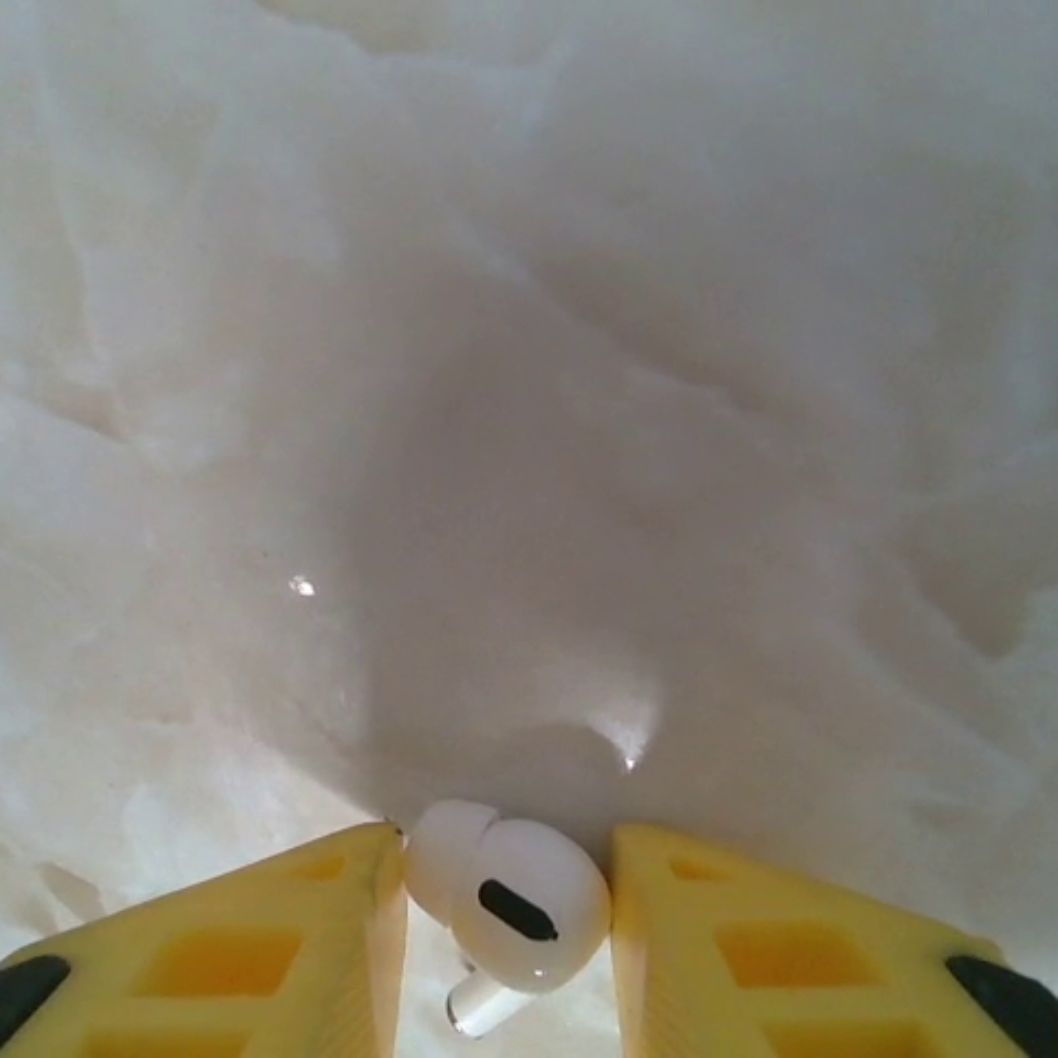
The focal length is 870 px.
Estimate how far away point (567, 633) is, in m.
0.084
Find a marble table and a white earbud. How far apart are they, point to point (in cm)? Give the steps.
Marble table: at (459, 333), depth: about 7.6 cm
White earbud: at (516, 876), depth: about 8.6 cm
Gap across the image: about 5.2 cm
Depth gap = 8.6 - 7.6 = 1.0 cm
Total distance = sqrt(gap across the image^2 + depth gap^2) = sqrt(5.2^2 + 1.0^2) = 5.3 cm
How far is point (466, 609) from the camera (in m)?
0.085
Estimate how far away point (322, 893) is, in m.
0.074
